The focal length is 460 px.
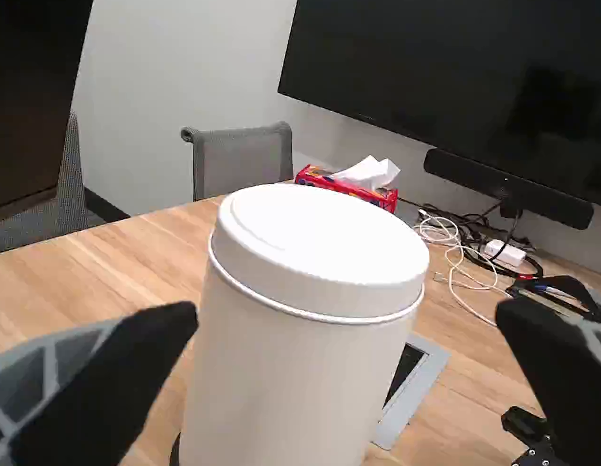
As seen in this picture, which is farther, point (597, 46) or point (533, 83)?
point (533, 83)

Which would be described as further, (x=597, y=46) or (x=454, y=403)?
(x=597, y=46)

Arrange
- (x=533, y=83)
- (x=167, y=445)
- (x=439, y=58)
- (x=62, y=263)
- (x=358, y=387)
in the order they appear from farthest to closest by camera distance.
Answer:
1. (x=439, y=58)
2. (x=533, y=83)
3. (x=62, y=263)
4. (x=167, y=445)
5. (x=358, y=387)

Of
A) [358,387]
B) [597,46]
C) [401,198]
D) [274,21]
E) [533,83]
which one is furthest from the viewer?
[274,21]

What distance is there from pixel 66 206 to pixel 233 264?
28.18 inches

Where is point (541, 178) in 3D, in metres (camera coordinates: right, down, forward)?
(0.622, -0.135, 1.116)

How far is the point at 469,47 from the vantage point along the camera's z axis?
3.747 ft

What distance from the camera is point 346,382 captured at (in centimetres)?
32.1

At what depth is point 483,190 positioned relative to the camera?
119.4 cm

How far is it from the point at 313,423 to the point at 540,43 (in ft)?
3.631

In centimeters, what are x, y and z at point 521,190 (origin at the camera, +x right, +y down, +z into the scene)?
(57.4, -10.5, 113.5)

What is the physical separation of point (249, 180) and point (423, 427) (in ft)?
2.802

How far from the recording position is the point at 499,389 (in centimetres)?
64.6

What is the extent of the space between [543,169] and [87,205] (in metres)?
2.259

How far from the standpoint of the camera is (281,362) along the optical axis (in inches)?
12.13

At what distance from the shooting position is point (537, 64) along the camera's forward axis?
105.7cm

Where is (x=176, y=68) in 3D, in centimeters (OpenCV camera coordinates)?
(-54.3, -69.7, 194.1)

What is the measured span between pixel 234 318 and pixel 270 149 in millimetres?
1062

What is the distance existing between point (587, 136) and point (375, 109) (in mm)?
590

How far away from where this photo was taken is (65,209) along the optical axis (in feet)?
2.919

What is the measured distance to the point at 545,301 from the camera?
93.5 cm

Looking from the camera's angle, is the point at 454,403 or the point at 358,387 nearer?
the point at 358,387

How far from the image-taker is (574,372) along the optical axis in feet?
0.245
